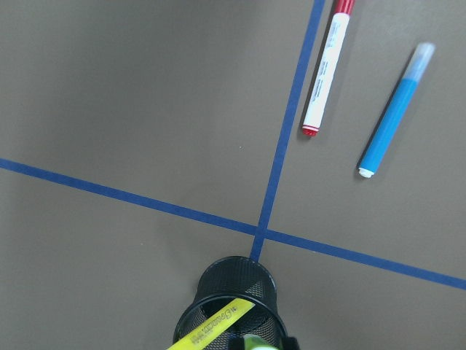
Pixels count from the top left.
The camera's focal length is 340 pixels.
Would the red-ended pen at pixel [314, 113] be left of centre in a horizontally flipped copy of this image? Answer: yes
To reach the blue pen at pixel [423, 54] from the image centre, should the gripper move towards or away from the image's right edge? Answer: towards
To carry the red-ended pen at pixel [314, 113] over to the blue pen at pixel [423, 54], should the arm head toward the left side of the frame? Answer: no
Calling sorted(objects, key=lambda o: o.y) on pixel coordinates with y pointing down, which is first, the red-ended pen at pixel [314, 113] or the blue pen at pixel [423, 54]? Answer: the blue pen
